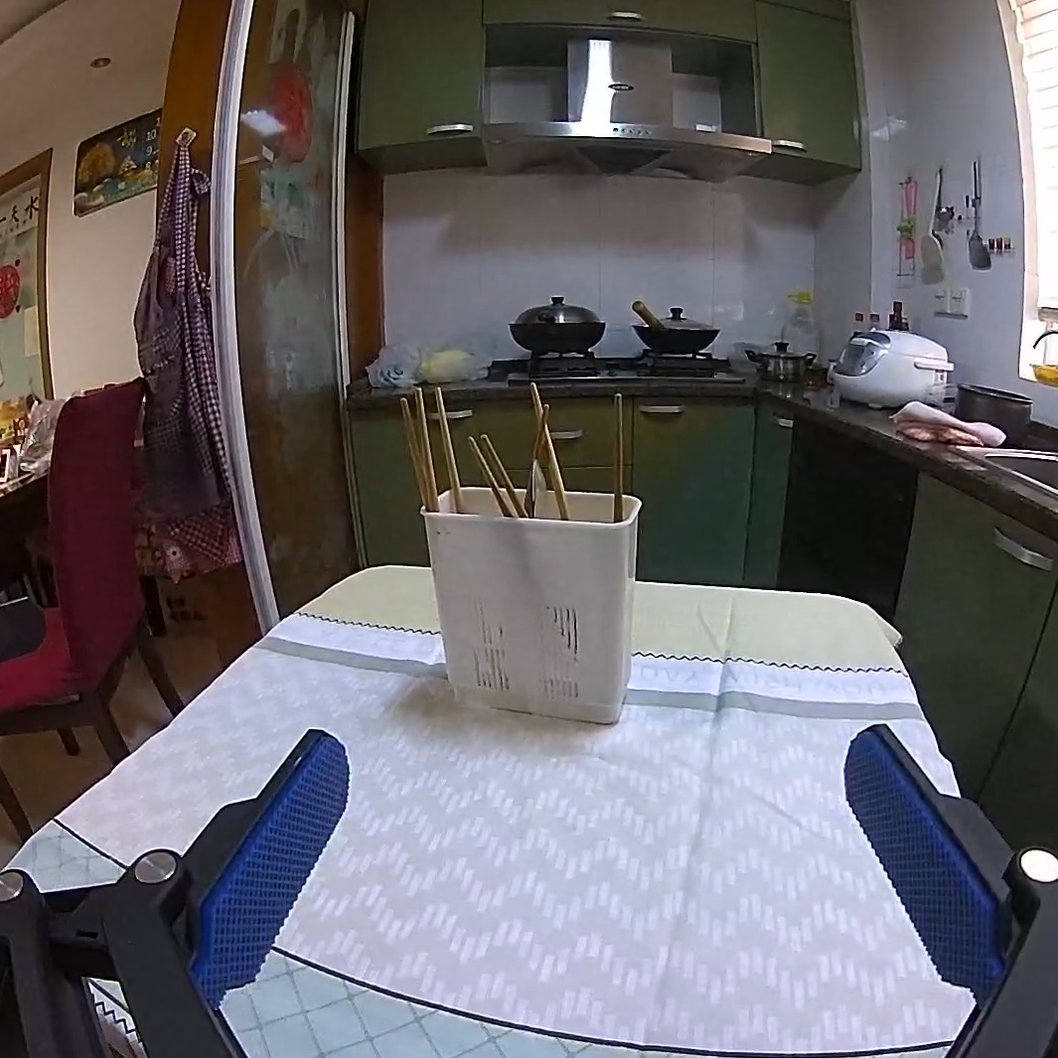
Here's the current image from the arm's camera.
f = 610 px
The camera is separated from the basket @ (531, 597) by 40.4 centimeters.
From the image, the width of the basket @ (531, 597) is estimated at 13.8 centimeters.
